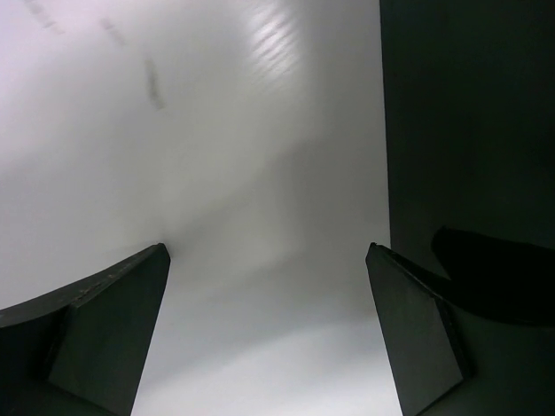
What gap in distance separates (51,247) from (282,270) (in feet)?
0.32

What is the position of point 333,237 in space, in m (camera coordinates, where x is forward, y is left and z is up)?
(0.159, -0.026, -0.013)

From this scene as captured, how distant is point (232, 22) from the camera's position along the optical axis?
0.12 m

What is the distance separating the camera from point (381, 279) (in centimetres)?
13.4

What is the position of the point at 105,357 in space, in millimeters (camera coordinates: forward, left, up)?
(95, 47, -41)

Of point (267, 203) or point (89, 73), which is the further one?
point (267, 203)

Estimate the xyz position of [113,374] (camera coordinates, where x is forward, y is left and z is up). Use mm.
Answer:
(99, 47, -48)

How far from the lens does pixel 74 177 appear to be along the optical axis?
0.13m

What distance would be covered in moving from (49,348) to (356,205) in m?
0.12

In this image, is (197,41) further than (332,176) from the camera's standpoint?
No

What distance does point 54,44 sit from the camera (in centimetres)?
11.6

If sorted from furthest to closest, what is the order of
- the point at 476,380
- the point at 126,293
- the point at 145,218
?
the point at 145,218 → the point at 126,293 → the point at 476,380

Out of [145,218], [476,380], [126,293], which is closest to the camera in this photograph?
[476,380]

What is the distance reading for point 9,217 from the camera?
0.444 ft

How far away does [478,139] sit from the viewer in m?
0.14

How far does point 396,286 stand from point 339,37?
0.302ft

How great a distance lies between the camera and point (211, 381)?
0.18 metres

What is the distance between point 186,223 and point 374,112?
0.09 m

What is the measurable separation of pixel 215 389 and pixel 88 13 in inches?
7.01

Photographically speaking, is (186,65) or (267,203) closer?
(186,65)

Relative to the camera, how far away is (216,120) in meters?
0.13

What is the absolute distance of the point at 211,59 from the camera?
0.408 feet

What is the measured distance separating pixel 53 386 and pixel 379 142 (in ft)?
0.43
